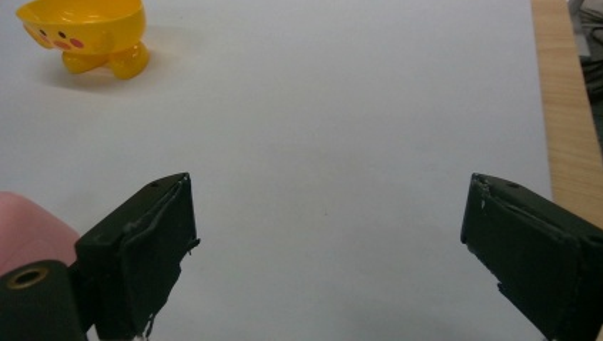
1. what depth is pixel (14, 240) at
The distance between the lens and pixel (14, 240) is 14.0 centimeters.
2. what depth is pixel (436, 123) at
The distance between the lens and pixel (436, 123) is 21.9 centimeters.
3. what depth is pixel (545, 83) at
The distance between the lens and pixel (545, 83) is 24.1 centimeters.
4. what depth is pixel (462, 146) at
The distance between the lens and pixel (462, 146) is 20.4 centimeters.
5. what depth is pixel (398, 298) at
The distance between the lens and pixel (398, 298) is 15.0 centimeters.
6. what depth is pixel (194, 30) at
The distance between the lens and pixel (194, 30) is 33.7 centimeters.
